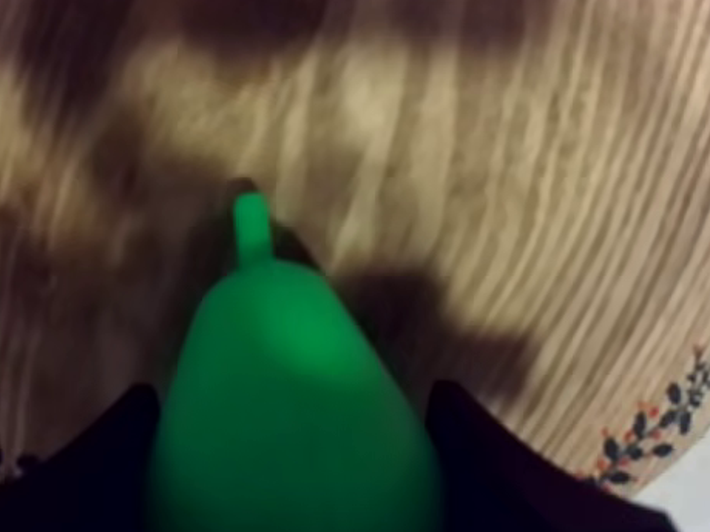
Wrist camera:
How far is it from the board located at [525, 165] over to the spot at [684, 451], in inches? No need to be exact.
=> 4 inches
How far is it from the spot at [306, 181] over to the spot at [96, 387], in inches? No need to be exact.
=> 3 inches
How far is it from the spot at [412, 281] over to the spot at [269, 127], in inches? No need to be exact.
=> 2 inches
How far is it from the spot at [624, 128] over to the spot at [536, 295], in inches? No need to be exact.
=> 2 inches
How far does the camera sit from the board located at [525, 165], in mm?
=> 132 millimeters
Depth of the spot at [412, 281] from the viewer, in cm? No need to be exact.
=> 14 centimeters
